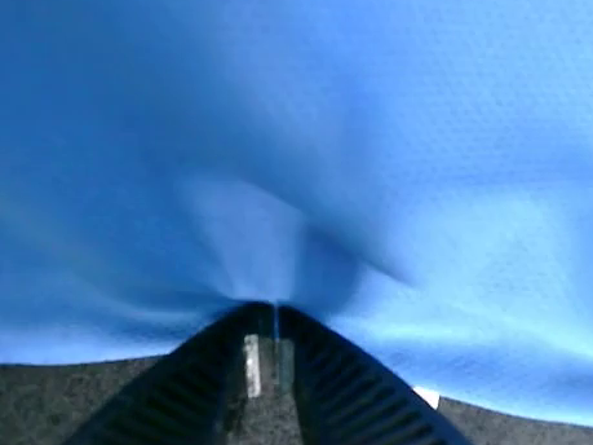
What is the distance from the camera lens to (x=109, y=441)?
86mm

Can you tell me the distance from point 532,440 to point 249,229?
0.082 metres

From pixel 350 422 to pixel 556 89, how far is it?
7.0 centimetres

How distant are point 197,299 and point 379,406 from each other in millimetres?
50

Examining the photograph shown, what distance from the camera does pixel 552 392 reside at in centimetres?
12.9

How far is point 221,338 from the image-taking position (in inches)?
4.43

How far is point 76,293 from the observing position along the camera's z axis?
0.416 ft

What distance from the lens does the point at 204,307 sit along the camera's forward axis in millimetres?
127

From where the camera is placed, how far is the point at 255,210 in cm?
11.8

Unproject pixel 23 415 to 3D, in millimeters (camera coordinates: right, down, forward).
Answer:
(-64, 45, 139)

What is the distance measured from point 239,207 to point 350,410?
4.6 cm

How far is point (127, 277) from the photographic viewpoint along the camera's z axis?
12.5 centimetres

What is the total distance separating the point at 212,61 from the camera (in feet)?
0.340

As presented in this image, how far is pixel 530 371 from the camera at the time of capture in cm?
12.8

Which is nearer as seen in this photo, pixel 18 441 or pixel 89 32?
pixel 89 32

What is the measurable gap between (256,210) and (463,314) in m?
0.050

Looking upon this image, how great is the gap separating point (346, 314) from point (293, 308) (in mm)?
12

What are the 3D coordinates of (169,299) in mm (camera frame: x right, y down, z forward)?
(-27, 17, 127)

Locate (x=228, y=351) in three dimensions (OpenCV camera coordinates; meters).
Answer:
(-0.013, 0.024, 0.109)

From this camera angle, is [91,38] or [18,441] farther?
[18,441]

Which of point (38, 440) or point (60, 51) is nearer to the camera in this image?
point (60, 51)
